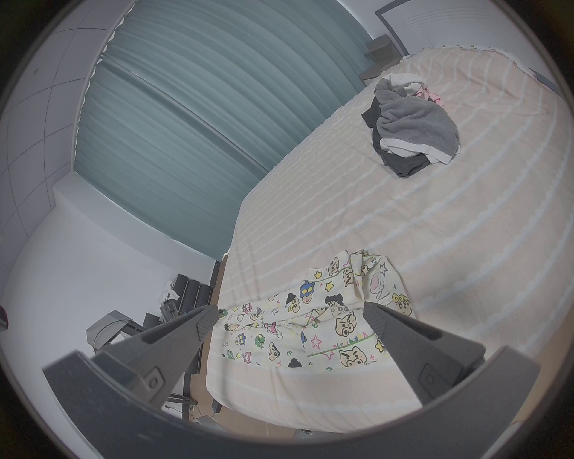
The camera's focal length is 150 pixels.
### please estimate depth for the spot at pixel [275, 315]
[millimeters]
404 mm.

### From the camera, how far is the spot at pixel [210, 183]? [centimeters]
156.1 cm.

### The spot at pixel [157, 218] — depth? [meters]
1.734 m.

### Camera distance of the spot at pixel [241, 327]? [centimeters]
45.4 cm.

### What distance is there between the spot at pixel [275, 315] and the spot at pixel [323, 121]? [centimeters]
153.9 cm.

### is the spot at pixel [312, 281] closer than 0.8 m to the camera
Yes.

